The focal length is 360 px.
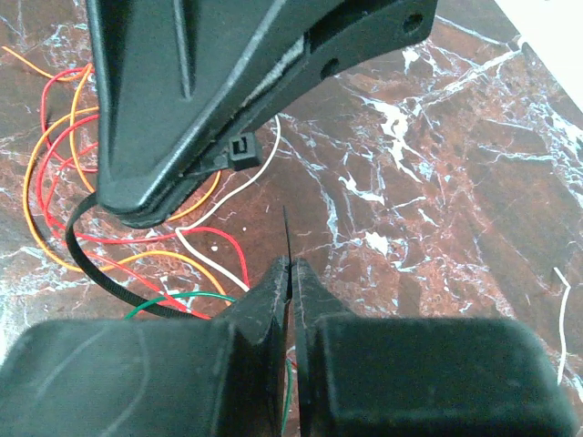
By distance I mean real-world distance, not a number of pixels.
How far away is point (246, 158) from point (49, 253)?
6.87 inches

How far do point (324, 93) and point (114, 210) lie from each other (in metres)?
0.270

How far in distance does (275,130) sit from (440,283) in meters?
0.177

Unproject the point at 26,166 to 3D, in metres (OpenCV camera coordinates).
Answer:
(-0.164, -0.034, 0.218)

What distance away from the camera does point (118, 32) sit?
0.330 ft

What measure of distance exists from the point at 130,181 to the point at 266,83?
0.045 meters

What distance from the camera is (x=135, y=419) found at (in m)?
0.035

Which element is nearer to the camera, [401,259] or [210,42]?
[210,42]

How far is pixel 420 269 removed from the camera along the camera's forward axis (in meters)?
0.276

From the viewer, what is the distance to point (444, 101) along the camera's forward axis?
36.8 centimetres

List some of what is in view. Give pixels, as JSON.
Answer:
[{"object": "zip tie", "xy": [75, 247]}]

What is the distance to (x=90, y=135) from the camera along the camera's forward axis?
0.238 m

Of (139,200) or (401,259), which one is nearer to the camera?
(139,200)

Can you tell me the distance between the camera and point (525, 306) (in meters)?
0.294

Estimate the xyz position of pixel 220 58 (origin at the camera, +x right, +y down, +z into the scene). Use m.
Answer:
(-0.020, -0.044, 0.095)

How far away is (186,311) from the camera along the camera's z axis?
0.697 feet

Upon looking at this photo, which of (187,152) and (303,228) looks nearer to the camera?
(187,152)

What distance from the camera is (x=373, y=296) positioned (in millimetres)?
255
